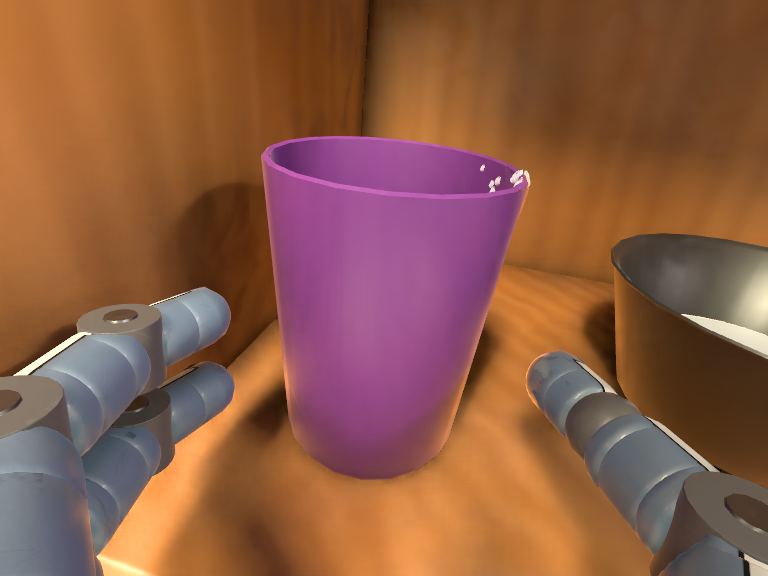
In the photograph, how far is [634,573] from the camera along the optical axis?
0.125m

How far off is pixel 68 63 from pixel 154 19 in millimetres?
31

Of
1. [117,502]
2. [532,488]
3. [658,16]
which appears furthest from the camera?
[658,16]

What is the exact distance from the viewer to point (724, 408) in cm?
14.3

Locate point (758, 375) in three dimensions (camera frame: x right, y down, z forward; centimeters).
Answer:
(11.2, 2.6, 12.9)

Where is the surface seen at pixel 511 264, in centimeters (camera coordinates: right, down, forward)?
(9.6, -1.8, 32.2)

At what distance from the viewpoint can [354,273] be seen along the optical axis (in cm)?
10.4

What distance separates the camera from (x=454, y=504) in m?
0.140

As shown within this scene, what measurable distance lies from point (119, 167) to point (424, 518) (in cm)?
13.5

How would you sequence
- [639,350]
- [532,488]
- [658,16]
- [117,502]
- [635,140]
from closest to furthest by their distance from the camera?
[117,502] < [532,488] < [639,350] < [658,16] < [635,140]

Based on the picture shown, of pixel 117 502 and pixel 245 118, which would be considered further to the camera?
pixel 245 118

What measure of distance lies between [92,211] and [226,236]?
0.203ft

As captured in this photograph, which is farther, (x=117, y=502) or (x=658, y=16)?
(x=658, y=16)

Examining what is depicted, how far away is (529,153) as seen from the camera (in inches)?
11.25

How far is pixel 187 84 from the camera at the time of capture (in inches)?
5.24

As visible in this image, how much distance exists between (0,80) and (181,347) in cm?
6.4

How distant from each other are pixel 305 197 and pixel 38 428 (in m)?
0.064

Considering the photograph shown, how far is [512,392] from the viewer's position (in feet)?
0.630

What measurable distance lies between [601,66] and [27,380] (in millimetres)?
302

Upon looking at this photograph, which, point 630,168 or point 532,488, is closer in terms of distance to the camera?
point 532,488

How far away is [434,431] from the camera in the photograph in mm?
142

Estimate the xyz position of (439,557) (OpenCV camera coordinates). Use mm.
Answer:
(16, 78, 124)

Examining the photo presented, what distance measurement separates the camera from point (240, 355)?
198 mm
